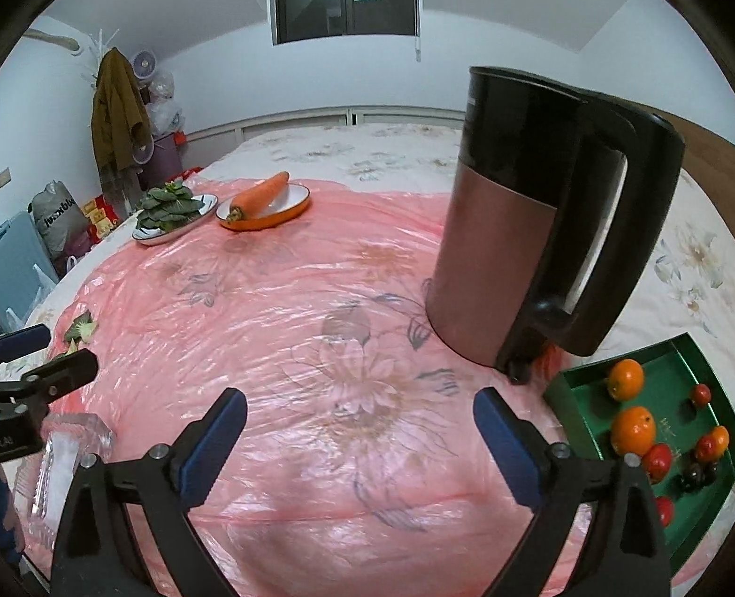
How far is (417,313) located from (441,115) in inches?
71.79

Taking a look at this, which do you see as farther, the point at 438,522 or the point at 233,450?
the point at 233,450

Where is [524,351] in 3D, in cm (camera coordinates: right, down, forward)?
(13.4, 4.4, 21.7)

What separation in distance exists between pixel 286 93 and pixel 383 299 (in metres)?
1.905

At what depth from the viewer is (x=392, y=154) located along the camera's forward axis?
2.473 ft

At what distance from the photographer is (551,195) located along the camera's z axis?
0.140 metres

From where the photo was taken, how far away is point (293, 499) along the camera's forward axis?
13.9cm

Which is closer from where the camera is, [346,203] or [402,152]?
[346,203]

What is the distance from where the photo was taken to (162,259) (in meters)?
0.358

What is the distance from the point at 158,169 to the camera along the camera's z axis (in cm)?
152.4

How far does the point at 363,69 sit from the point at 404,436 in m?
1.962

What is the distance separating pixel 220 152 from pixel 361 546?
232.5cm

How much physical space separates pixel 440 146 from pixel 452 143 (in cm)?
10.4

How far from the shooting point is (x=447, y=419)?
189 millimetres

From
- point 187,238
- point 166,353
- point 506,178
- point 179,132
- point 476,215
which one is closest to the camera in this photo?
point 506,178

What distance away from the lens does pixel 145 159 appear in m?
1.355

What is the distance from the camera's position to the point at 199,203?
0.461m

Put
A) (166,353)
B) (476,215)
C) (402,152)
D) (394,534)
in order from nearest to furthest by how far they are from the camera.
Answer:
(394,534) → (476,215) → (166,353) → (402,152)

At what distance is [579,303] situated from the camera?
12.9 cm

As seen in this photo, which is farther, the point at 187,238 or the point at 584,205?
the point at 187,238

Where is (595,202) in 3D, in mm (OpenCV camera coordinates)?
(138, -59, 126)

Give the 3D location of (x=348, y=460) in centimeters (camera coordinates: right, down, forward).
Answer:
(-1.2, 10.3, 16.3)

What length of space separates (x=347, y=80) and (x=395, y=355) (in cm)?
189.3
